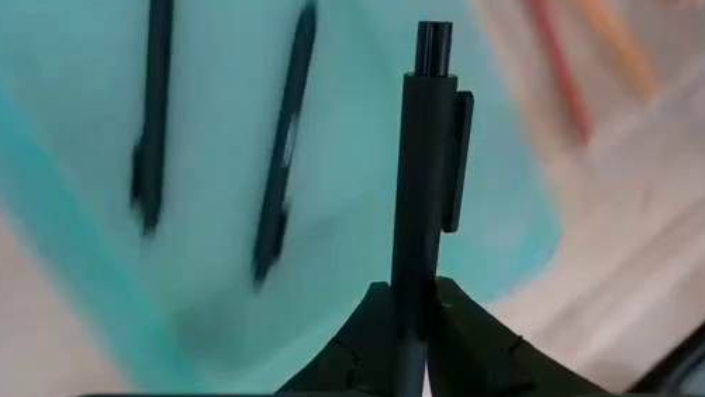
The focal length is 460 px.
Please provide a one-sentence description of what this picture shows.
A gripper holds a dark pen upright in front of a blurred teal surface, on which two similar pens lie, with a light wooden surface beyond.
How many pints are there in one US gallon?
Eight pints
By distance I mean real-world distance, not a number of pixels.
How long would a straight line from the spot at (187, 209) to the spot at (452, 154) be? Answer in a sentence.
I'd say 0.16 m.
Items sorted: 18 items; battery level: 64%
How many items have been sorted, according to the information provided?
According to the information provided, 18 items have been sorted.
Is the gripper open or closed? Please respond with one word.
Closed
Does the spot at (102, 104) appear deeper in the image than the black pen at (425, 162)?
yes
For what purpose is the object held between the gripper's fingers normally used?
Writing or drawing
